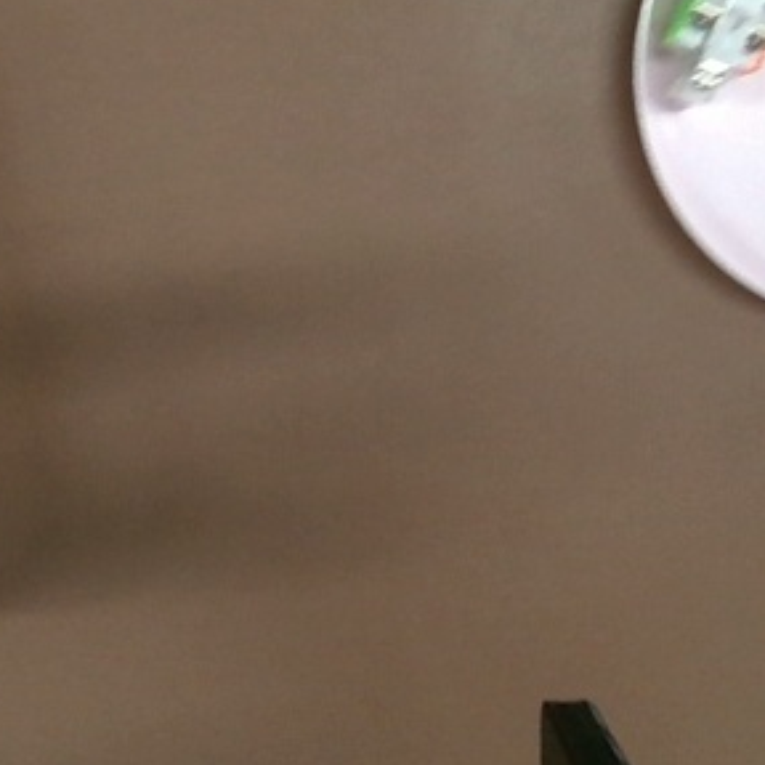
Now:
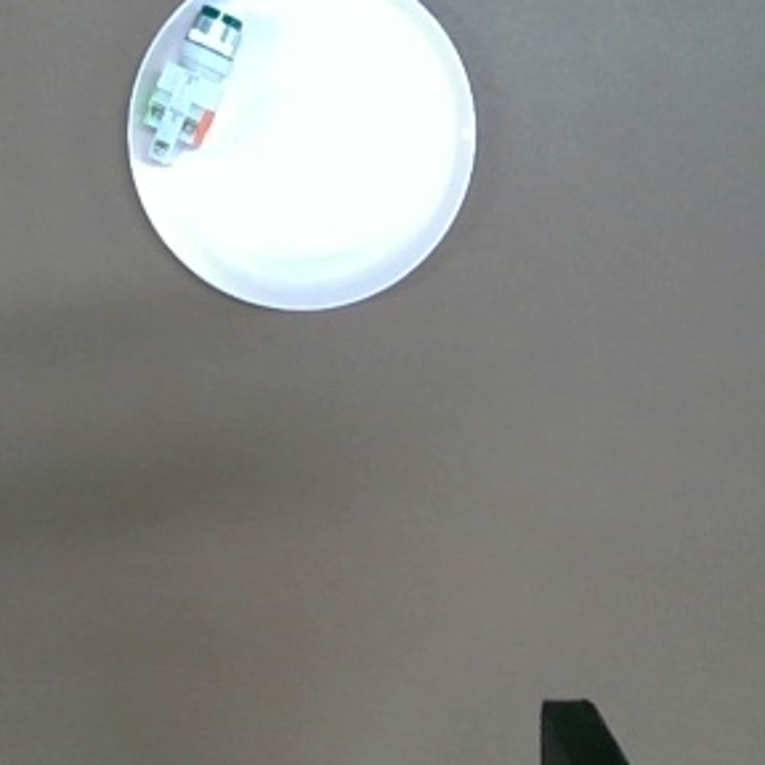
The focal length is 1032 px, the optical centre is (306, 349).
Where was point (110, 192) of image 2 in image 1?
[595, 157]
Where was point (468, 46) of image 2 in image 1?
out of view
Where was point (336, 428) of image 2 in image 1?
out of view
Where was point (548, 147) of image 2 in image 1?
out of view
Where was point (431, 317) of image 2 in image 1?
out of view
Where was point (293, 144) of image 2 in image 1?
out of view
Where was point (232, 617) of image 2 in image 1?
out of view
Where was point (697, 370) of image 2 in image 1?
out of view
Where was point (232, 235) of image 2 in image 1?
out of view
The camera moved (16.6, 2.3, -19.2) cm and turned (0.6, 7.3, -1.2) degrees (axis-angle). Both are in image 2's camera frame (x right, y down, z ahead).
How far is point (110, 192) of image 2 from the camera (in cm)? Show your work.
In image 1: (595, 157)
Lens distortion: small
Corrected for the turn = (595, 157) rotated by (-0.6, -7.3, 1.2) degrees = (461, 178)
Disparity in x = 461 - 110 = 351 px
Pixels from centre = 461 - 306 = 155 px
Depth = (focal length × move right - pixels from centre × move ahead) / disparity = (1032 × 16.6 - 155 × (-19.2)) / 351 = (17131.2 - (-2976)) / 351 = 20107.2 / 351 = 57.3 cm
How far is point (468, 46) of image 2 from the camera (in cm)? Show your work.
In image 1: out of view, so can't triangulate
Estimated depth ≈ 55.1 cm
